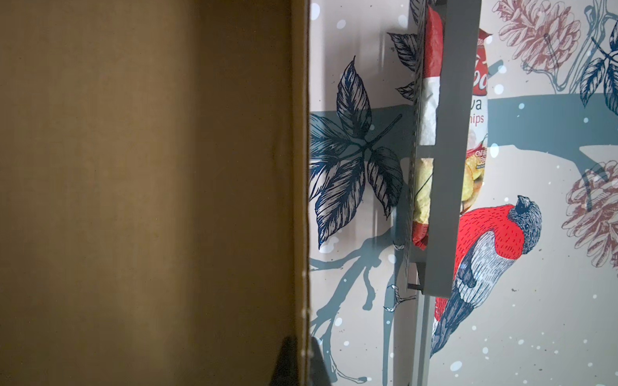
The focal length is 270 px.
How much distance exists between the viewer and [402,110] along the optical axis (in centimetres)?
49.9

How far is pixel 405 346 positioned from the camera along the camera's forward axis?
1.917 ft

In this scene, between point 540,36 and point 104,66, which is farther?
point 540,36

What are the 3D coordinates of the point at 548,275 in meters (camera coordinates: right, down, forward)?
(0.506, 0.163, 0.577)

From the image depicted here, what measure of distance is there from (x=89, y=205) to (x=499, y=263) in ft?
2.239

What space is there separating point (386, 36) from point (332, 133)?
17.8 centimetres

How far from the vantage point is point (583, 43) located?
0.495 m

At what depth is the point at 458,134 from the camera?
0.335 metres

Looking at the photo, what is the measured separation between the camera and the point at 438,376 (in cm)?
60.0

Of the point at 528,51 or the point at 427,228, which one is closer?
the point at 427,228

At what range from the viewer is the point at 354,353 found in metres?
0.584

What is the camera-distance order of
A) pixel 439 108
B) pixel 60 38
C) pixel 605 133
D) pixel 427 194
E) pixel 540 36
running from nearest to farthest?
pixel 60 38 < pixel 439 108 < pixel 427 194 < pixel 540 36 < pixel 605 133

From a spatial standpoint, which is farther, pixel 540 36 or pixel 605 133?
pixel 605 133

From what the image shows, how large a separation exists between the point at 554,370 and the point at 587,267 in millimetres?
233

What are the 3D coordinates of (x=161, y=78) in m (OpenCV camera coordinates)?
(-0.064, -0.046, 0.114)

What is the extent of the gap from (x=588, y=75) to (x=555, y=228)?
27.3 centimetres

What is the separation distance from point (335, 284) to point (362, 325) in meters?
0.109

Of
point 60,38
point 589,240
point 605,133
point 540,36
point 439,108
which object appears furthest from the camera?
point 589,240

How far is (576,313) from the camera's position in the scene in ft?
1.946

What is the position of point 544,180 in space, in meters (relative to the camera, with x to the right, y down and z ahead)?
(0.462, -0.023, 0.541)

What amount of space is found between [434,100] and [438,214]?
0.135 meters

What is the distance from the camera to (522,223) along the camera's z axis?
0.554 metres

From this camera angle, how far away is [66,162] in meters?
0.111
